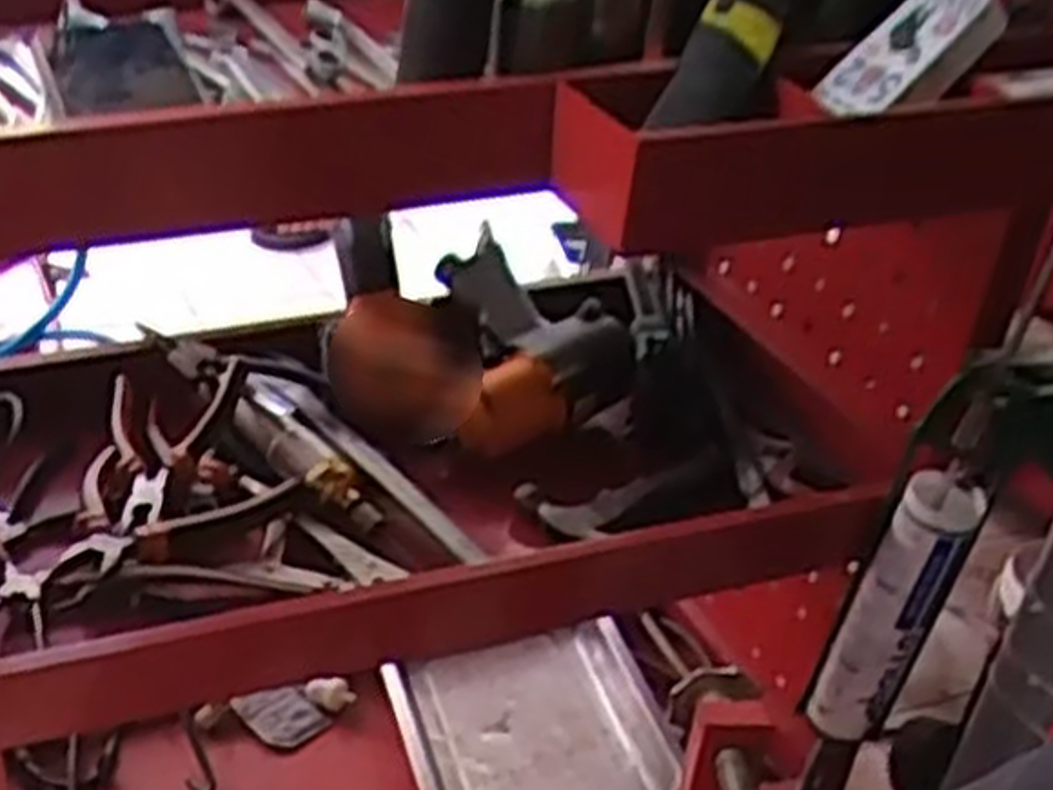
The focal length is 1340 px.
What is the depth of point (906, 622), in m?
0.908
